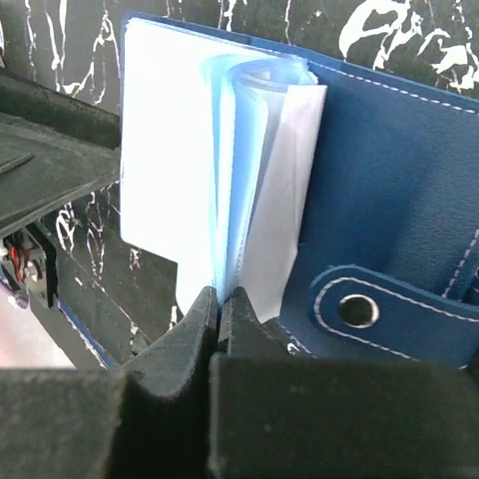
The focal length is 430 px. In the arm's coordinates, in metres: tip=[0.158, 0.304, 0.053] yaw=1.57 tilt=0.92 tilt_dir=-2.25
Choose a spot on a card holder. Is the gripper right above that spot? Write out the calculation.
Card holder: pixel (428, 154)
Going straight down, the gripper lands at: (294, 264)
Error right in the image ~ 0.051 m
Error up in the image ~ 0.050 m
Image right, in the arm's axes = (cos(yaw), sin(yaw)) = (cos(1.57), sin(1.57)) = (0.001, 1.000)
Image up, in the arm's axes = (-sin(yaw), cos(yaw)) = (-1.000, 0.001)
Move = error right * image right + error up * image up = 0.051 * (0.001, 1.000) + 0.050 * (-1.000, 0.001) = (-0.050, 0.051) m
New position = tip + move = (0.158, 0.304) + (-0.050, 0.051) = (0.108, 0.355) m
Length of the move = sqrt((-0.050)**2 + 0.051**2) = 0.071 m
Lined up (within 0.02 m)? 0.071 >= 0.02, so no
